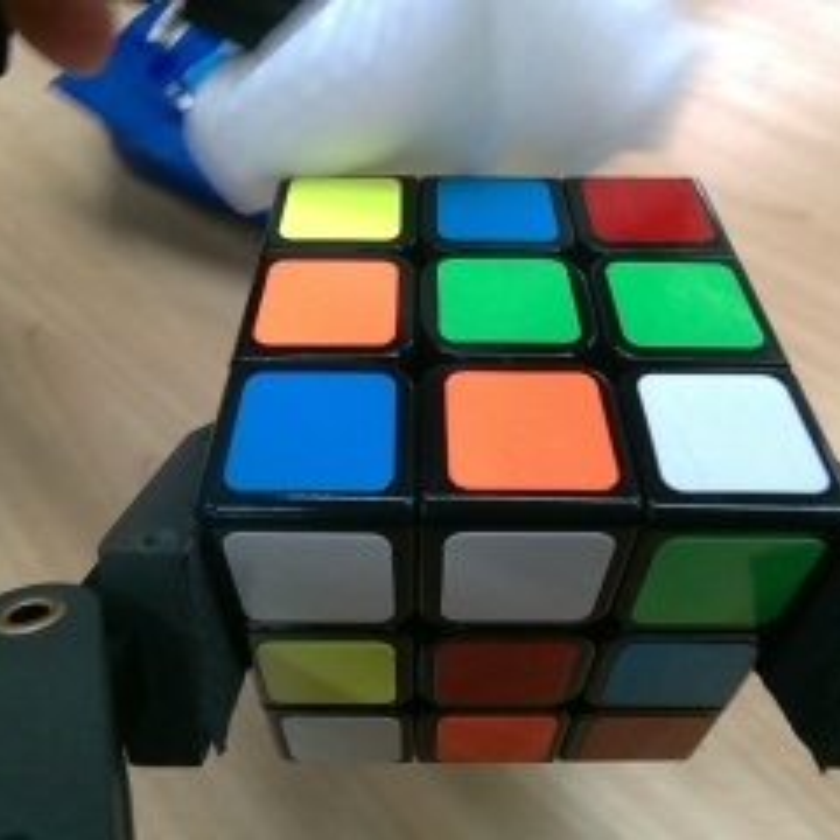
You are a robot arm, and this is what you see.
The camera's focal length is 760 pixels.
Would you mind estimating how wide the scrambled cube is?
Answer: about 58 mm
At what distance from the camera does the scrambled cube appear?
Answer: about 74 mm
